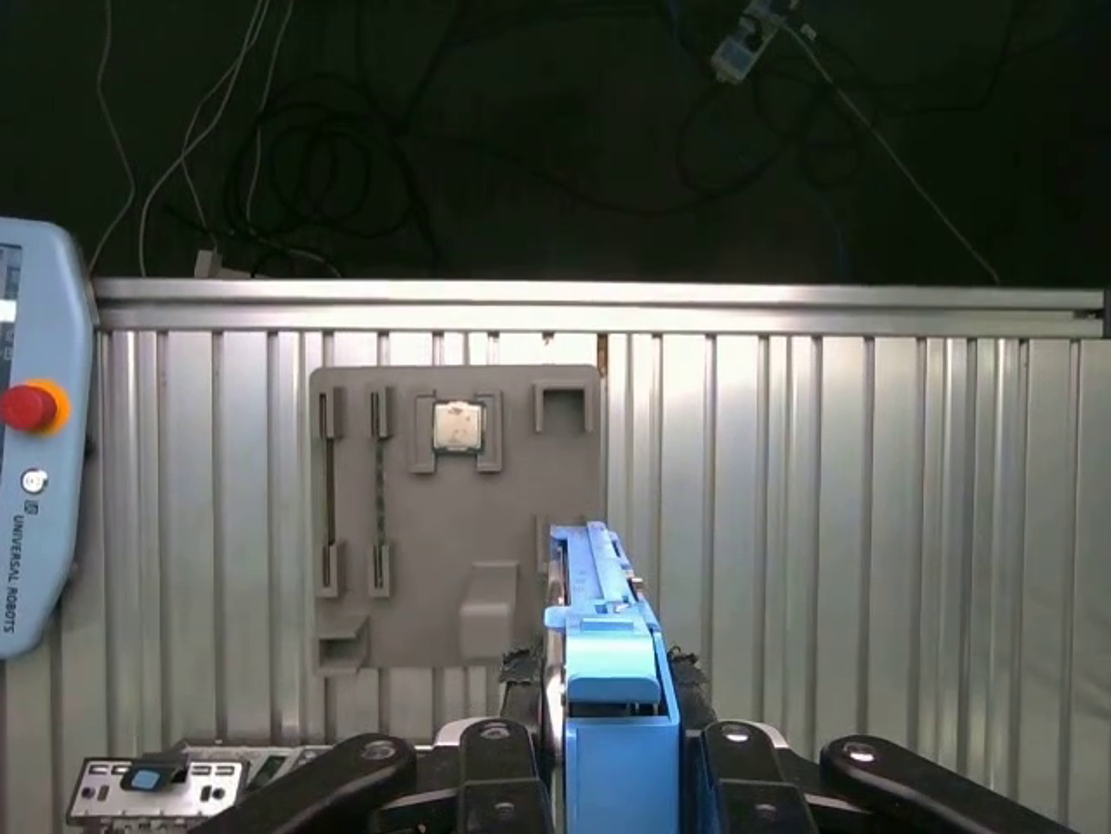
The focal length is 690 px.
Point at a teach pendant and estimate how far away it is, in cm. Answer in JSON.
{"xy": [35, 454], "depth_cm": 45.3}
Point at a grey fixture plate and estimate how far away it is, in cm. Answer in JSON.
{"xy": [455, 523], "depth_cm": 49.0}
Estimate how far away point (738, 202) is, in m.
1.315
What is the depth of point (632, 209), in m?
1.307
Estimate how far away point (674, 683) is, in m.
0.140
